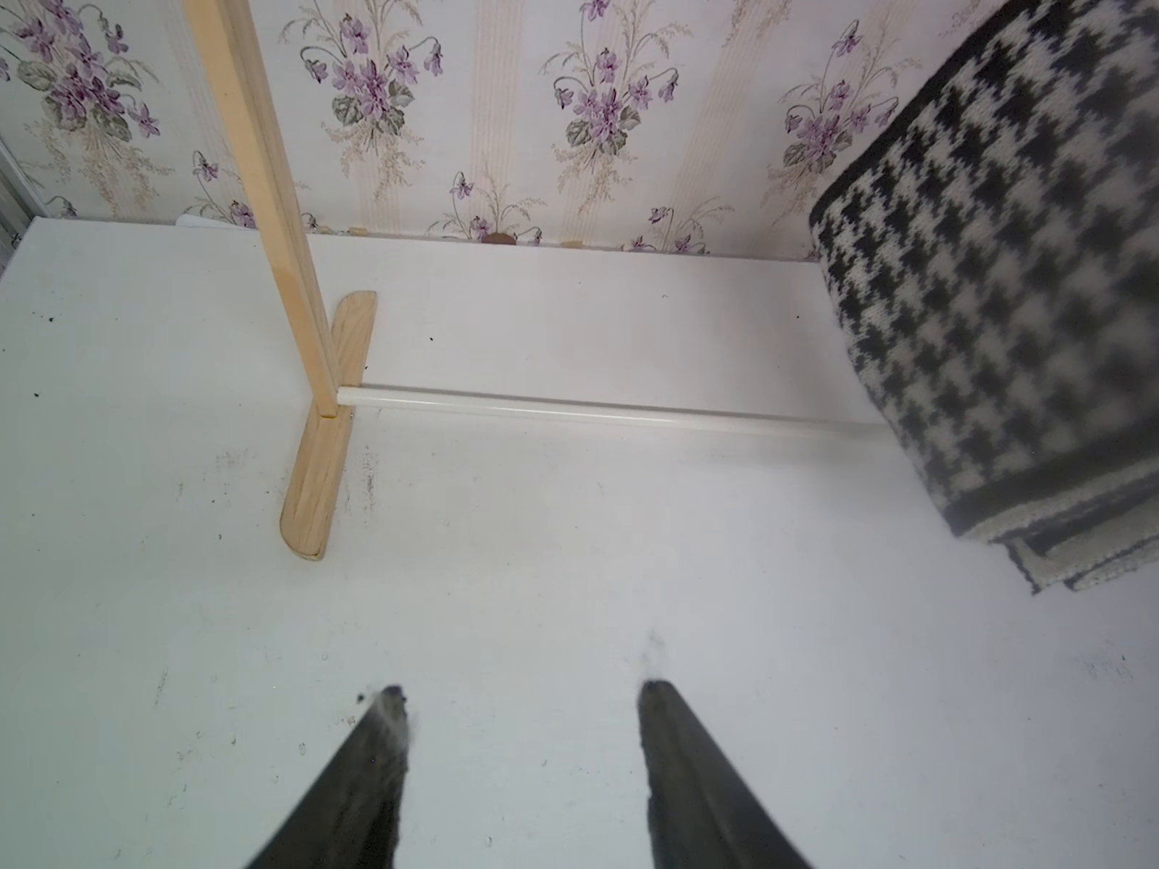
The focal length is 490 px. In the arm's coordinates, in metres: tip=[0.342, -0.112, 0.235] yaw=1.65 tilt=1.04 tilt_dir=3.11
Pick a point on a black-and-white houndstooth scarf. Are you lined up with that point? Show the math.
Black-and-white houndstooth scarf: pixel (1024, 230)
Where the gripper would land if lowered straight down: (459, 740)
Error right in the image ≈ 0.230 m
Error up in the image ≈ 0.183 m
Image right, in the arm's axes = (cos(yaw), sin(yaw)) = (cos(1.65), sin(1.65)) = (-0.079, 0.997)
Image up, in the arm's axes = (-sin(yaw), cos(yaw)) = (-0.997, -0.079)
Move = error right · image right + error up · image up = 0.230 · (-0.079, 0.997) + 0.183 · (-0.997, -0.079) = (-0.201, 0.215) m
New position = tip + move = (0.342, -0.112) + (-0.201, 0.215) = (0.141, 0.103) m
Distance to move = √((-0.201)² + 0.215²) = 0.294 m
Lined up (within 0.02 m)? 0.294 ≥ 0.02, so no
